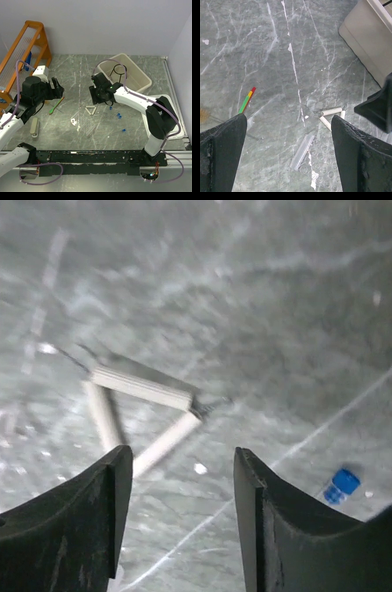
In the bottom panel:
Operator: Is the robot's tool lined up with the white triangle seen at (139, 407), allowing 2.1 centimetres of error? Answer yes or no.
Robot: no
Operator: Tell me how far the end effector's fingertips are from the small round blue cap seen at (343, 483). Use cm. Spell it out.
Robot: eleven centimetres
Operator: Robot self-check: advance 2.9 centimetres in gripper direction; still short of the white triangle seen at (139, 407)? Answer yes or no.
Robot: yes
